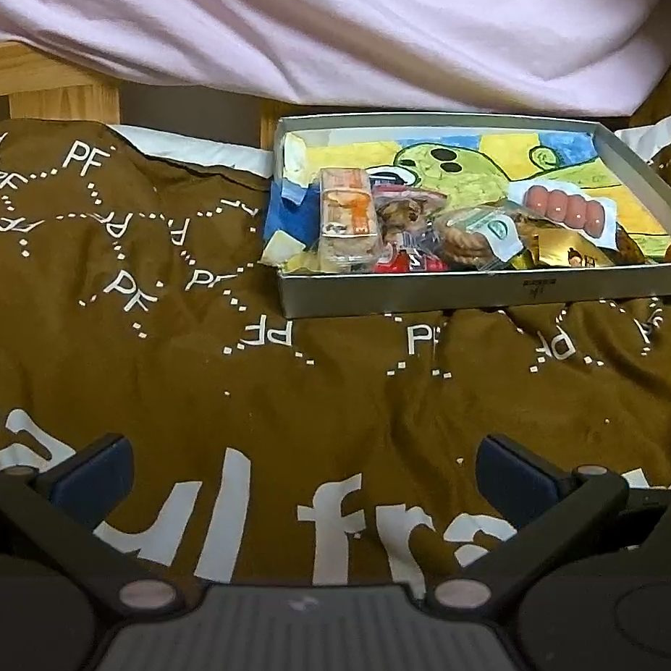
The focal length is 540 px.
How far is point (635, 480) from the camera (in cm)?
21.7
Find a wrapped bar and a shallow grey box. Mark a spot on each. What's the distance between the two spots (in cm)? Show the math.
Wrapped bar: at (347, 221), depth ≈ 32.0 cm
Shallow grey box: at (504, 289), depth ≈ 33.2 cm
Gap in the image plane ≈ 11.2 cm
Depth gap = 33.2 − 32.0 = 1.2 cm
Distance = √(gap in the image plane² + depth gap²) = √(11.2² + 1.2²) = 11.3 cm
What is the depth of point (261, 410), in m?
0.266
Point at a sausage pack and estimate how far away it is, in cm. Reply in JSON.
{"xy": [566, 208], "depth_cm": 35.5}
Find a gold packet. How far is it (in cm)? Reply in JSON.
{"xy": [566, 252], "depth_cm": 32.5}
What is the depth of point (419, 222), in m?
0.367
